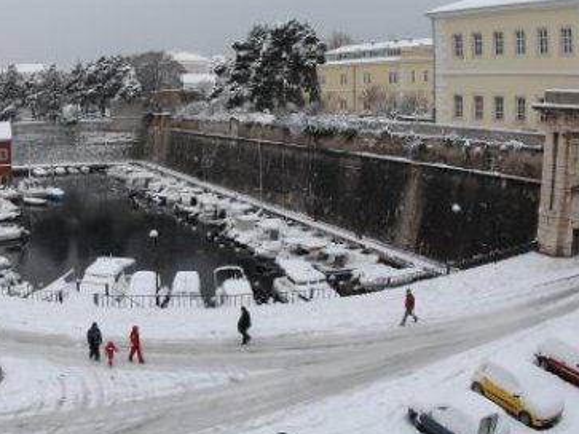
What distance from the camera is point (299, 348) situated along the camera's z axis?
16.0 metres

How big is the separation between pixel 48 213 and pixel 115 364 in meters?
28.8

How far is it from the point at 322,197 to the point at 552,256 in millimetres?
14067

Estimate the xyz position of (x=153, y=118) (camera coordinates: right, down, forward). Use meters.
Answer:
(-12.30, -8.88, 61.11)

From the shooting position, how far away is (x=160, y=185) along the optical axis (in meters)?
47.5

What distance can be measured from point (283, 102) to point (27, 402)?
3285cm

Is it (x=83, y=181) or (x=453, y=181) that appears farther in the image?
(x=83, y=181)

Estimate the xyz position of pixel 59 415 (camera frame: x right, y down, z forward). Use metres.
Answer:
(-4.36, 3.75, 12.84)

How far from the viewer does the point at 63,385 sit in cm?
1397

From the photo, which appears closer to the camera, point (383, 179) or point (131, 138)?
point (383, 179)

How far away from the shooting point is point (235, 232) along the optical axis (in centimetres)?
3331

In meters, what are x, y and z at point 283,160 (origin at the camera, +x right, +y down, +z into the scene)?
(-0.46, -3.24, 39.33)

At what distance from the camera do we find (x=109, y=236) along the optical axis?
3501 centimetres

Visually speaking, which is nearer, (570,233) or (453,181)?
(570,233)

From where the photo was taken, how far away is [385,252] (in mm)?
28896

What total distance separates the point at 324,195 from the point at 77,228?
13.6 meters

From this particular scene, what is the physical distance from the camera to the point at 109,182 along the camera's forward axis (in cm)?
5334

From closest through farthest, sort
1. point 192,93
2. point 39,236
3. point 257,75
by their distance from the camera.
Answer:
point 39,236 → point 257,75 → point 192,93

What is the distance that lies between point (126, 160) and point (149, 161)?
369 centimetres

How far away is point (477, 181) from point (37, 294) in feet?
53.5

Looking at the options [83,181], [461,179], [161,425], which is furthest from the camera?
[83,181]

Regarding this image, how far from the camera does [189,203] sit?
132ft

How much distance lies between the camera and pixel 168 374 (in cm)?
1462
